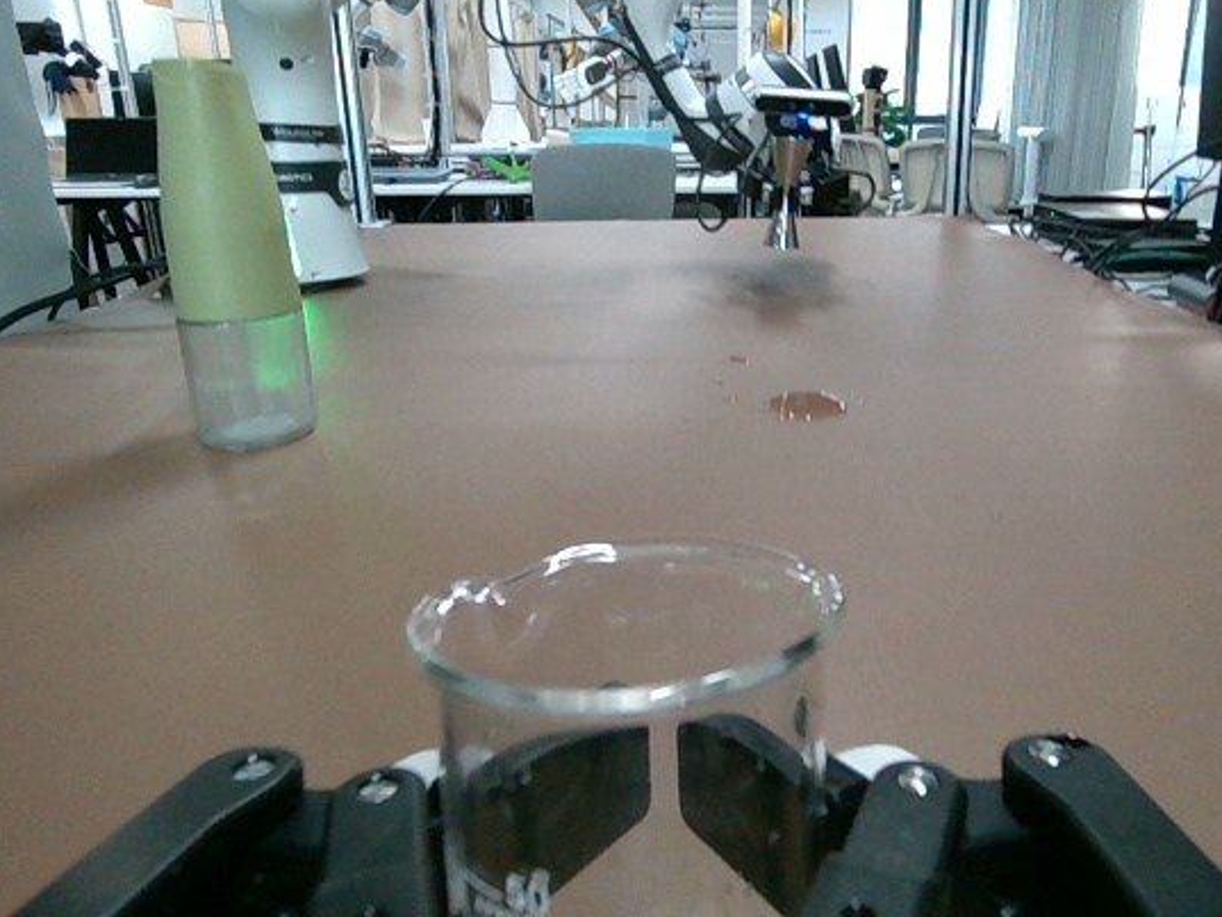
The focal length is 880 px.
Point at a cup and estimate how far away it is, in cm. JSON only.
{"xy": [608, 747], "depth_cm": 9.7}
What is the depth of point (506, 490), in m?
0.502
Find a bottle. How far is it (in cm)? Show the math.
Pixel: (228, 251)
Edge pixels: (202, 63), (259, 450)
Span in the image = √((259 - 202)² + (450 - 63)²) = 391 px
Physical span ≈ 23.4 cm
Distance = focal length × physical span / span in the image = 880 × 23.4 / 391 = 52.7 cm
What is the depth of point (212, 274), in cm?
52.5
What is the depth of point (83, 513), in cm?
47.0
